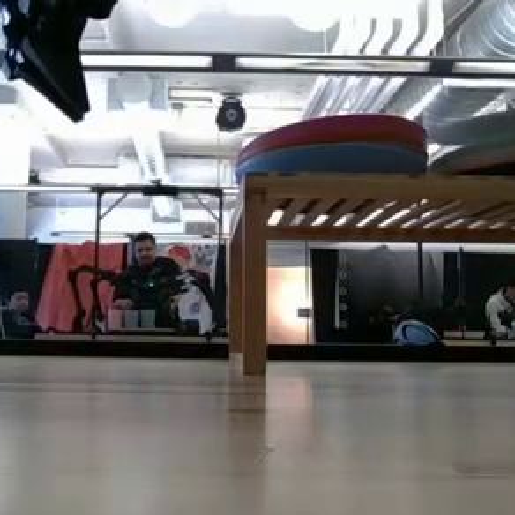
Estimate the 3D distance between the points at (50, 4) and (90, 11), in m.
0.102
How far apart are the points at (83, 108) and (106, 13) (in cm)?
11.5
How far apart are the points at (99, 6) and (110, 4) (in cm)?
1.0
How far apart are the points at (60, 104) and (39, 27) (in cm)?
7.7
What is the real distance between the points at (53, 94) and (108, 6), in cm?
10.2
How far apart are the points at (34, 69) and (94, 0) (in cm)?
8.5
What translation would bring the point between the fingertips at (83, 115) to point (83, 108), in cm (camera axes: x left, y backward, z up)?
-0.3, 1.5, 0.2
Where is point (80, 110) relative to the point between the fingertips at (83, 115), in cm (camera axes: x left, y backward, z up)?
0.0, 1.7, 0.0
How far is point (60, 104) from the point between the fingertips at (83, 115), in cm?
2.5
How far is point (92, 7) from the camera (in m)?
0.552
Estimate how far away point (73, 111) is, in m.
0.546
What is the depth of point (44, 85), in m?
0.541
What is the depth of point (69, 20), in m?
0.489
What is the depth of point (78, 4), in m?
0.542
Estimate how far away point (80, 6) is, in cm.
54.6
